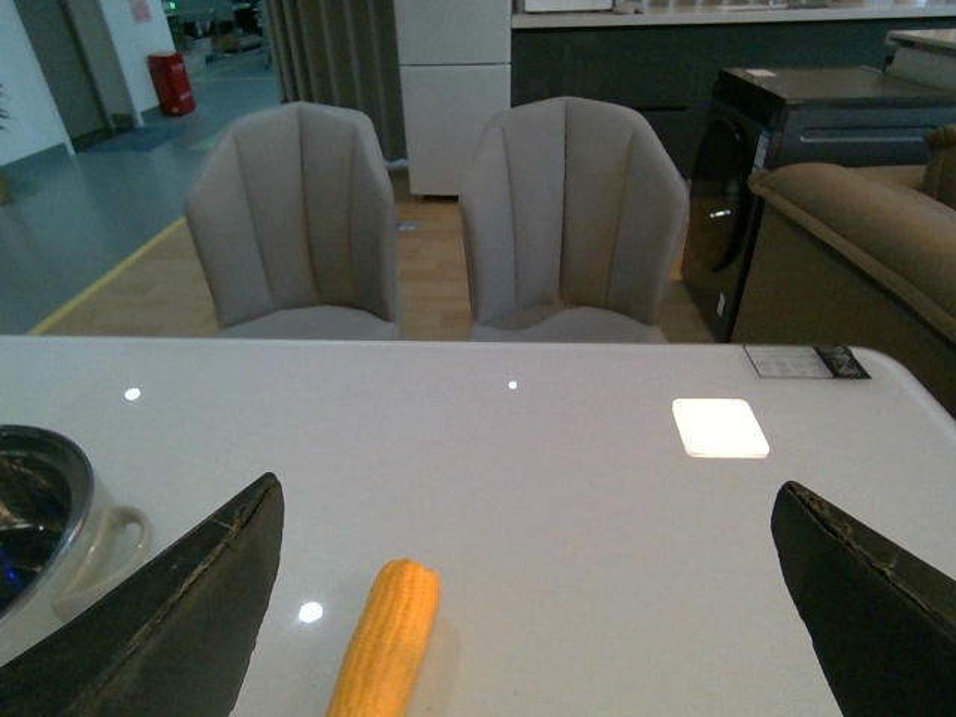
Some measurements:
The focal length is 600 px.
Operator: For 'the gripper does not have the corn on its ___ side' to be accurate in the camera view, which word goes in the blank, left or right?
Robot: right
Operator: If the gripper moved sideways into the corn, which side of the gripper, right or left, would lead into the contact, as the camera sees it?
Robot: left
